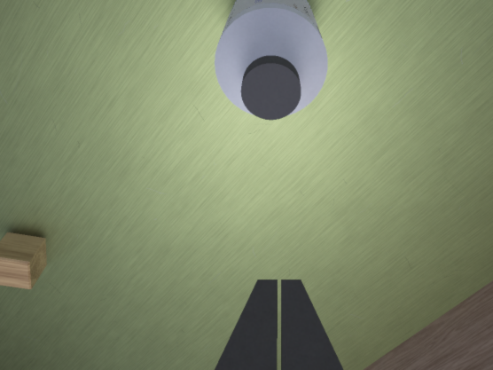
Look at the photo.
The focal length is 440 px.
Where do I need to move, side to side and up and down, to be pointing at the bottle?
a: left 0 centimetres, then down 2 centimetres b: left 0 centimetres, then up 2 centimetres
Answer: b
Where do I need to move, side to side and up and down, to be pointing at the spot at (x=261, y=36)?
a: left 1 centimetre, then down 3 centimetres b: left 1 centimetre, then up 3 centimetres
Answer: b
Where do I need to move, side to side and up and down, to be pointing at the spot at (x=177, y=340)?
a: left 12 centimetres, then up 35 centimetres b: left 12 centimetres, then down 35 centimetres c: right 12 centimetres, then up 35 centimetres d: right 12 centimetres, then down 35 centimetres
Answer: b
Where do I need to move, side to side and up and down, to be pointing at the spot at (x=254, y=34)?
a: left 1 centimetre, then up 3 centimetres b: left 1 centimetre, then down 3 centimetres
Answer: a
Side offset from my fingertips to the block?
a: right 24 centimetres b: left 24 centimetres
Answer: b
